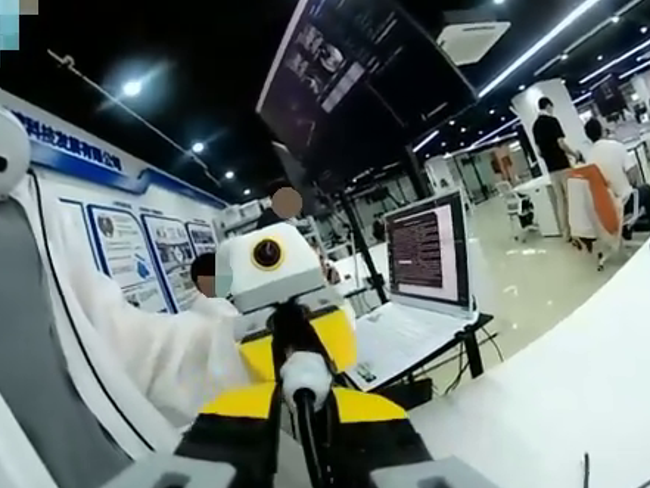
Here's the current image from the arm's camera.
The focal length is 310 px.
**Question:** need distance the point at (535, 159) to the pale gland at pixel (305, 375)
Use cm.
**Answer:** 599 centimeters

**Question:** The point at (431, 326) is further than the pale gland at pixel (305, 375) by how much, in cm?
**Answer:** 46 centimeters

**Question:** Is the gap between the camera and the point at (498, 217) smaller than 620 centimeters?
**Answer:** Yes

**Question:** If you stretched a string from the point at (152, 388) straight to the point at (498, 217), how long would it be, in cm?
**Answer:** 525 centimeters

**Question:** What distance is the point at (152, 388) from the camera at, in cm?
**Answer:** 31 centimeters

